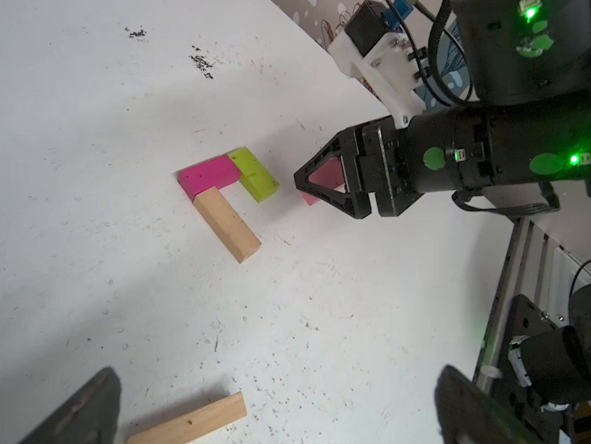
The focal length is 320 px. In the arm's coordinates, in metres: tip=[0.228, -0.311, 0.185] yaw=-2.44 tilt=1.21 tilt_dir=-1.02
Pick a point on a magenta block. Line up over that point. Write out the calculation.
Magenta block: pixel (215, 173)
Where the gripper would land: (186, 440)
Offset right in the image ~ -0.008 m (measured parallel to the ground, though from here the point appears right of the landing spot)
Offset up in the image ~ 0.216 m
Image right, in the arm's axes = (cos(yaw), sin(yaw)) = (cos(-2.44), sin(-2.44)) = (-0.764, -0.645)
Image up, in the arm's axes = (-sin(yaw), cos(yaw)) = (0.645, -0.764)
Move = offset right * image right + offset up * image up = -0.008 * (-0.764, -0.645) + 0.216 * (0.645, -0.764) = (0.145, -0.160) m
New position = tip + move = (0.228, -0.311) + (0.145, -0.160) = (0.373, -0.471) m
Length of the move = sqrt(0.145**2 + (-0.160)**2) = 0.216 m
Lined up already (within 0.02 m)? 0.216 >= 0.02, so no
